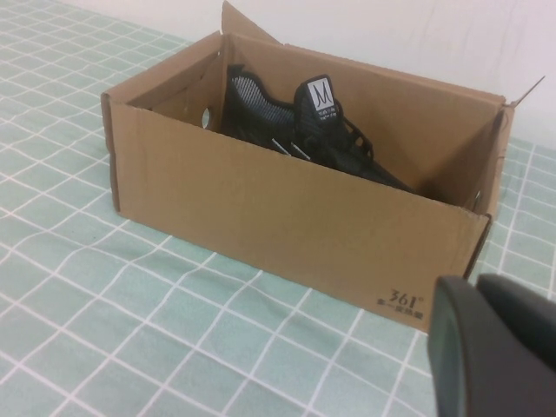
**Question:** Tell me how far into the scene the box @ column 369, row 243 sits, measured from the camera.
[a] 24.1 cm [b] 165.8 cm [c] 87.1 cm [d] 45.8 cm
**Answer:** d

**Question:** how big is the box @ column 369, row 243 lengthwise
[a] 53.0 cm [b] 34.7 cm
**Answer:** b

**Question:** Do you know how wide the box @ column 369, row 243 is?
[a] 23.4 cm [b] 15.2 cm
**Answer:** a

